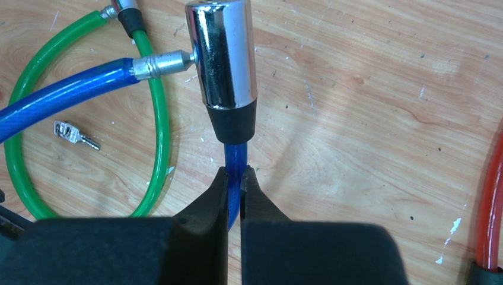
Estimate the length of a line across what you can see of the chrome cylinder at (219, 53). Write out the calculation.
Physical span ≈ 2.3 cm
Endpoints: (194, 56), (253, 51)
Span in the image = sqrt((253 - 194)^2 + (56 - 51)^2) = 59 px
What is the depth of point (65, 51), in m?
0.260
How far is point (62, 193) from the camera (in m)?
0.269
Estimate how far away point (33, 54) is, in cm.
26.7
